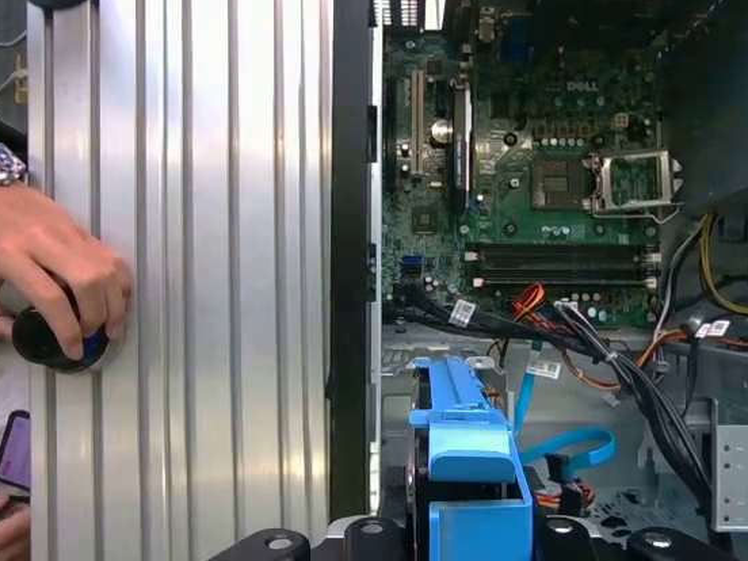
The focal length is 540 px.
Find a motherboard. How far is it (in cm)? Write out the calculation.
Location: (523, 163)
Edge pixels: (522, 289), (531, 54)
Apparent span = √((531 − 522)² + (289 − 54)²) = 235 px
True span ≈ 19.9 cm
Distance from the camera = focal length × true span / apparent span = 540 × 19.9 / 235 = 45.7 cm
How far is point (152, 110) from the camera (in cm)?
46.0
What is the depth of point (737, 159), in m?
0.353
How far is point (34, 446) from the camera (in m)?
0.453
